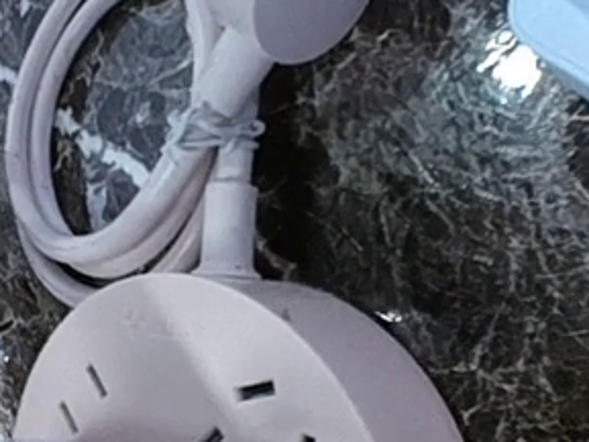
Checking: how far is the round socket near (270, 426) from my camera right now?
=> Somewhere near 10.7 cm.
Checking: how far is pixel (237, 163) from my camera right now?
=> Somewhere near 13.6 cm.
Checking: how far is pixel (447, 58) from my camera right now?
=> Somewhere near 13.0 cm.
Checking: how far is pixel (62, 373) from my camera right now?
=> Somewhere near 13.9 cm.
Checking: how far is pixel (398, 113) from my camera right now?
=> Somewhere near 13.5 cm.
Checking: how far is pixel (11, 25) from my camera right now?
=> Somewhere near 23.4 cm.
